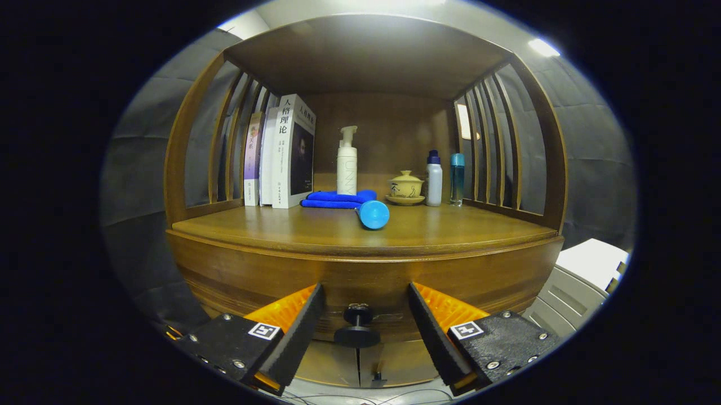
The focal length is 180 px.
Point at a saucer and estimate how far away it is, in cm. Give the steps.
Position in the image: (405, 201)
Endpoints: (388, 199), (422, 200)
Apparent size = sqrt((422 - 388)^2 + (200 - 199)^2) = 34 px
True size ≈ 7.5 cm
Distance from the camera = focal length * true size / apparent size = 180 * 7.5 / 34 = 39.7 cm
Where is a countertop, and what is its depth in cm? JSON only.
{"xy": [315, 228], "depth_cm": 20.3}
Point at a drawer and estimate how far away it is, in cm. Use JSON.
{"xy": [360, 282], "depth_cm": 14.3}
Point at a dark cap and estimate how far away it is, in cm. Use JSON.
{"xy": [434, 158], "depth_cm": 38.0}
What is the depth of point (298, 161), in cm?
37.3
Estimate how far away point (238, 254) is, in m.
0.142
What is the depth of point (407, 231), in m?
0.195
